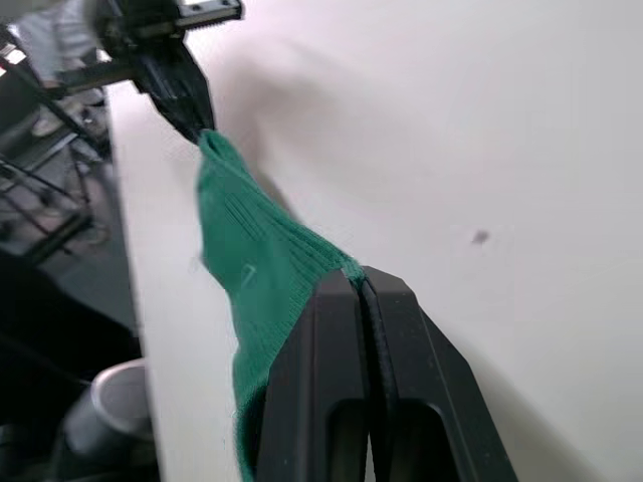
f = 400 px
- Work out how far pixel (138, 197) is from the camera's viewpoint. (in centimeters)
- 31.3 cm, roughly.
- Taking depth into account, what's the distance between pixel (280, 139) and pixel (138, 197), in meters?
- Somewhere around 0.132 m.
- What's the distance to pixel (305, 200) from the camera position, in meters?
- It's 0.225 m away.
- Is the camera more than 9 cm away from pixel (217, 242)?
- Yes.
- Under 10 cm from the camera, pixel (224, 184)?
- No.
